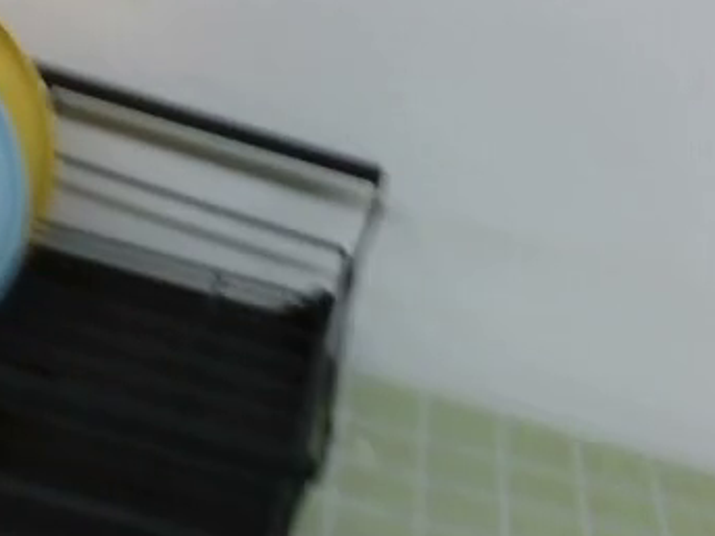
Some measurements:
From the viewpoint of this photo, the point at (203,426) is 46.8cm away.
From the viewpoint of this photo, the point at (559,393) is 79.6cm away.
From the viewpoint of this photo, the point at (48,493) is 55.7cm away.
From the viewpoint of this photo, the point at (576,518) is 72.5cm away.
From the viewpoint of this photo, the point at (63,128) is 73.9cm away.
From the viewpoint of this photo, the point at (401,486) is 69.5cm away.
